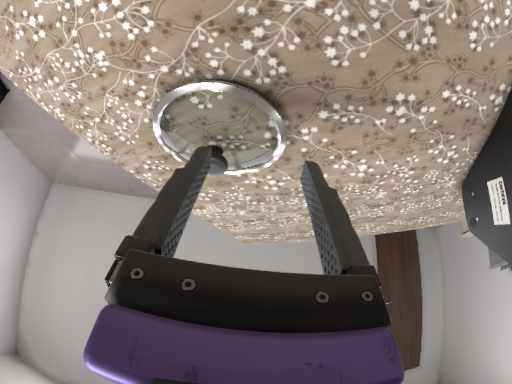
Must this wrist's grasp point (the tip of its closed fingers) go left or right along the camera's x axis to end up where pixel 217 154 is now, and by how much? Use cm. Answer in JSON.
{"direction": "left", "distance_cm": 4.5}

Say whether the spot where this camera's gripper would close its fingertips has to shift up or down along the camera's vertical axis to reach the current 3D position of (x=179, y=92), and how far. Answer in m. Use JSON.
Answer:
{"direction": "up", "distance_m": 0.085}

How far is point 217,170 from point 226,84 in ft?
0.336

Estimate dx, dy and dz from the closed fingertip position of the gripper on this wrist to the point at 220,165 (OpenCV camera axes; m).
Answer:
(-0.042, -0.009, 0.092)

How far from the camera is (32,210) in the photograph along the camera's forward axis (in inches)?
77.32

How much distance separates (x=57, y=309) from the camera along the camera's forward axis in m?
1.677

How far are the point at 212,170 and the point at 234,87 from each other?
10.3cm

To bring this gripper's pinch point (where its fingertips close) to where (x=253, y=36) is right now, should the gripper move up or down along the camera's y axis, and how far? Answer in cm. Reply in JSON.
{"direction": "up", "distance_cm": 11.7}

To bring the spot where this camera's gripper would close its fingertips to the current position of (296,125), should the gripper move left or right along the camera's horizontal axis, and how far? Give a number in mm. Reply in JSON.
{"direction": "right", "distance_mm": 49}

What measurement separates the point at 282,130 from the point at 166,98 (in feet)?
0.461

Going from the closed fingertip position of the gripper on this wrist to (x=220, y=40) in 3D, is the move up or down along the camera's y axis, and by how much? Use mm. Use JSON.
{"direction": "up", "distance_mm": 118}

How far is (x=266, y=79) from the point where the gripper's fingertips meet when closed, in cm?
10.5

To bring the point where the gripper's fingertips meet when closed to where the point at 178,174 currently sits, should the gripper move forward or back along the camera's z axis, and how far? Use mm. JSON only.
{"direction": "back", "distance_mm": 46}

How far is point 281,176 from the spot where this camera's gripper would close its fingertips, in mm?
216

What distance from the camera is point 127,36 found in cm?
16.2

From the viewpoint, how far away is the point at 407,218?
0.502 meters

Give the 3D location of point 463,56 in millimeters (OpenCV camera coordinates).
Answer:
(212, -139, 131)

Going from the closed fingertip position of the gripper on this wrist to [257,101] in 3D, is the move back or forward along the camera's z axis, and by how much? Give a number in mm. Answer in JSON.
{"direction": "forward", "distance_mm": 58}

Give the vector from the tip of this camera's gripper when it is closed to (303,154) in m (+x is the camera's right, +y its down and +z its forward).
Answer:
(0.068, -0.033, 0.153)

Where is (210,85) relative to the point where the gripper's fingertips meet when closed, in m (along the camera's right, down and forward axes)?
(-0.047, -0.087, 0.043)
